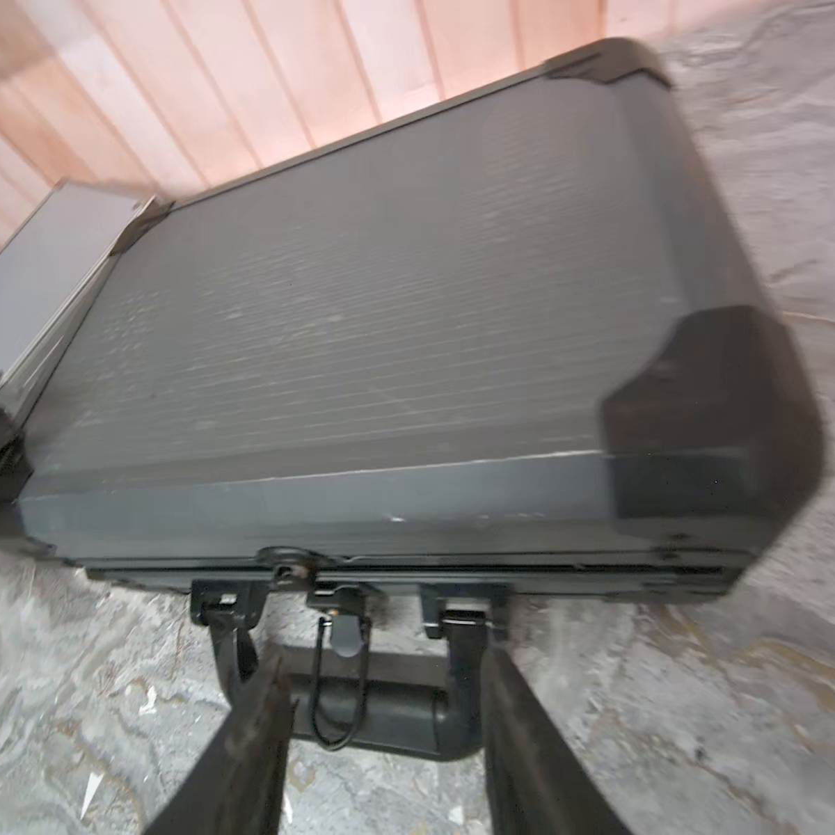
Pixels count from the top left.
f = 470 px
Question: Report fingertip-to-black handle @ column 399, row 711 range. In centimeters, please.
Answer: around 12.8 centimetres

